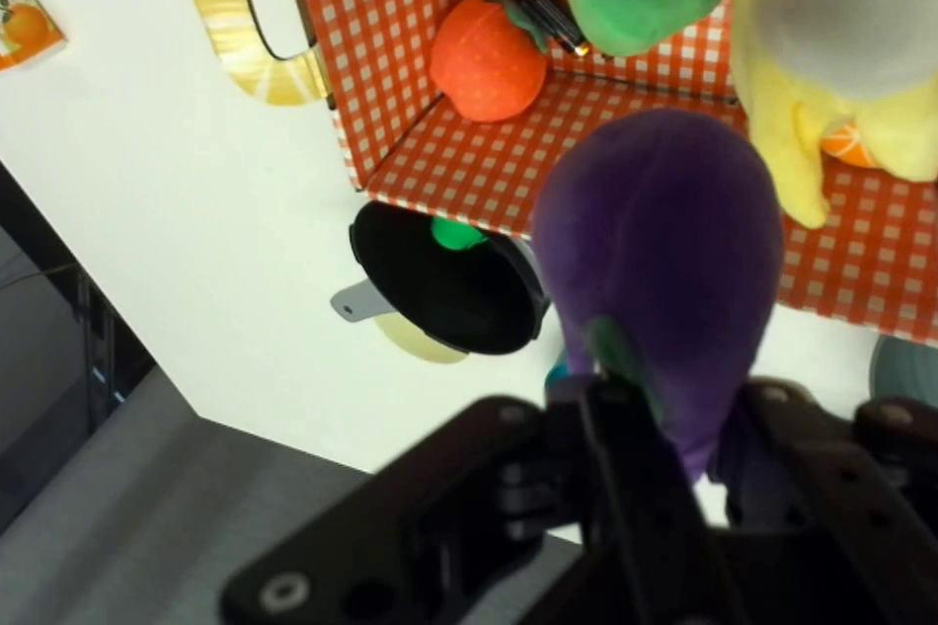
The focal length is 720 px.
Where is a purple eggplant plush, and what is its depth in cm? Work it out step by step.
Location: (659, 210)
Edge pixels: (531, 229), (766, 324)
Apparent size = √((766 − 531)² + (324 − 229)²) = 253 px
Actual size ≈ 5.1 cm
Distance from the camera = focal length × actual size ÷ apparent size = 720 × 5.1 ÷ 253 = 14.5 cm
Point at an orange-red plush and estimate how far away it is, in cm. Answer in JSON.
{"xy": [486, 61], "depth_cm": 32.2}
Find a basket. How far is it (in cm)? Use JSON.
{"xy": [865, 284], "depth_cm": 26.8}
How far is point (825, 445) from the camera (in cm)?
10.5
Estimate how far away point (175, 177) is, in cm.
60.9
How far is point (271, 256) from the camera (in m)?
0.63
